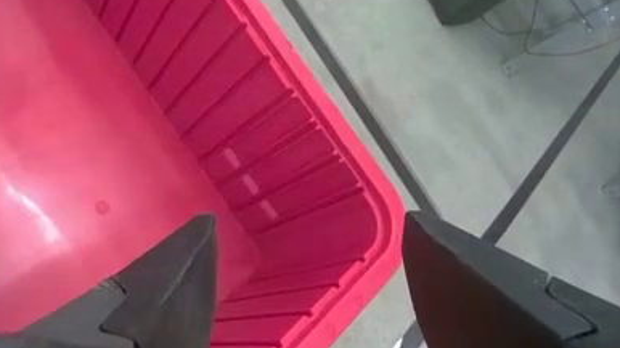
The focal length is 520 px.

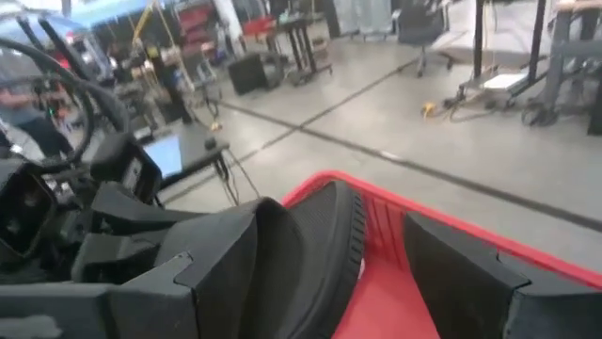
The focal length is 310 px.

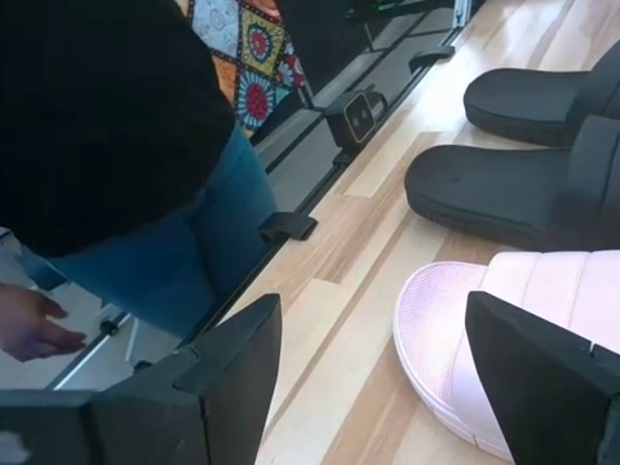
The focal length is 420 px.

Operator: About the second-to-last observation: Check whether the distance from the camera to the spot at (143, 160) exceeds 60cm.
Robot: No.
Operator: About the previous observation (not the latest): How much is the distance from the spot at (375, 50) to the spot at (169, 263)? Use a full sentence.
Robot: distance from the spot at (375, 50) to the spot at (169, 263) is roughly 554cm
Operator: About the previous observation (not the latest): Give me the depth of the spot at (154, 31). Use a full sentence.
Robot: Measured from the camera, the spot at (154, 31) is 403cm away.
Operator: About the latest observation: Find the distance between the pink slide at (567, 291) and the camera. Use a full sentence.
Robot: Along the camera's viewing axis, the pink slide at (567, 291) is 19cm out.
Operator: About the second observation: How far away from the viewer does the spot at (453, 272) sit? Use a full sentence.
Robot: The depth of the spot at (453, 272) is 8cm.
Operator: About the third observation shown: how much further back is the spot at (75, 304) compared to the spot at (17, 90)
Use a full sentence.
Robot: Taking the spot at (17, 90) as the reference, the spot at (75, 304) is farther away by 171cm.
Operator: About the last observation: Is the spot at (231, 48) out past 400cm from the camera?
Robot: No.
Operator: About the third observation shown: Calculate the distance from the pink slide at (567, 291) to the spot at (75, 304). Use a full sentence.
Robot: The actual distance between the pink slide at (567, 291) and the spot at (75, 304) is close to 232cm.
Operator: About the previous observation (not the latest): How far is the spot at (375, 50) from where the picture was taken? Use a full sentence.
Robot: The z-distance from the camera to the spot at (375, 50) is 506cm.
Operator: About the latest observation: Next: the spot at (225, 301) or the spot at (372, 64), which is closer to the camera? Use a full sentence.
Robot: Of the spot at (225, 301) and the spot at (372, 64), the lower depth value goes to the spot at (225, 301).
